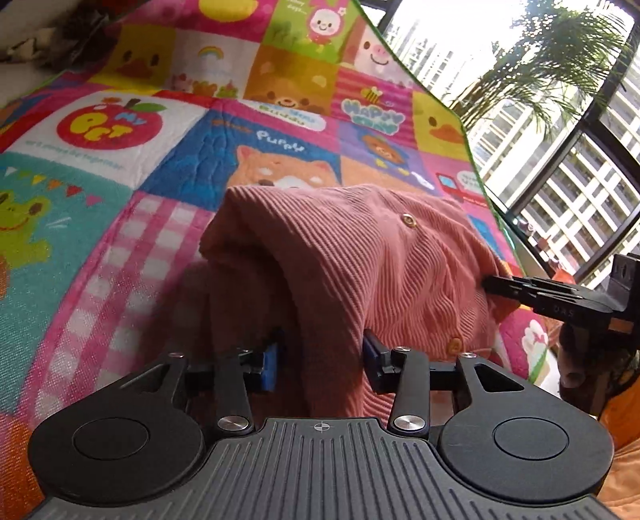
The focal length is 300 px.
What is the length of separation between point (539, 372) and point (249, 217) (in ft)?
1.18

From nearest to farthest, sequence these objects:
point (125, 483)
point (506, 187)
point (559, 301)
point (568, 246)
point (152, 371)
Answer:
1. point (125, 483)
2. point (152, 371)
3. point (559, 301)
4. point (568, 246)
5. point (506, 187)

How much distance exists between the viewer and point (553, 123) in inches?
53.30

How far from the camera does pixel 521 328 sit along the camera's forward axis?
0.31 metres

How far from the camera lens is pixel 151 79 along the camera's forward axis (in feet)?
1.62

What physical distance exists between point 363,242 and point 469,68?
7.501 feet

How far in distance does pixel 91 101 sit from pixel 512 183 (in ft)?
8.03

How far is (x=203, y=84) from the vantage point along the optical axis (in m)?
0.52

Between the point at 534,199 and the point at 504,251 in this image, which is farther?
the point at 534,199

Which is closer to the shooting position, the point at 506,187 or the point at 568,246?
the point at 568,246

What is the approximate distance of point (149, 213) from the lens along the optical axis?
0.20 meters

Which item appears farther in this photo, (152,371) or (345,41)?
(345,41)

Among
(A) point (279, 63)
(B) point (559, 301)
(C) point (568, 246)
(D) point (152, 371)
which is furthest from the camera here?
(C) point (568, 246)

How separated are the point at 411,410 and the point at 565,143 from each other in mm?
2236

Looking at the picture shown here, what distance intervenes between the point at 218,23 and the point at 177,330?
0.60 metres

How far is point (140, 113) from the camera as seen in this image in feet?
0.92

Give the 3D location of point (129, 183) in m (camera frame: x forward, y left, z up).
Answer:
(0.214, 0.165, 0.071)

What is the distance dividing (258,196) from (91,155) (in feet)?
0.72

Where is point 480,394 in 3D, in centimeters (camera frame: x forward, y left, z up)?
(6.8, -4.3, -3.5)

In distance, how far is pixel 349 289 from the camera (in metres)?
0.12

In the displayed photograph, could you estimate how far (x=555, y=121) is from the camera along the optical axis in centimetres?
133.6

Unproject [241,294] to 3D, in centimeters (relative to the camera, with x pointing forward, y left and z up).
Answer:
(14.5, 3.9, -1.4)

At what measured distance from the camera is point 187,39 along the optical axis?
44.3 cm
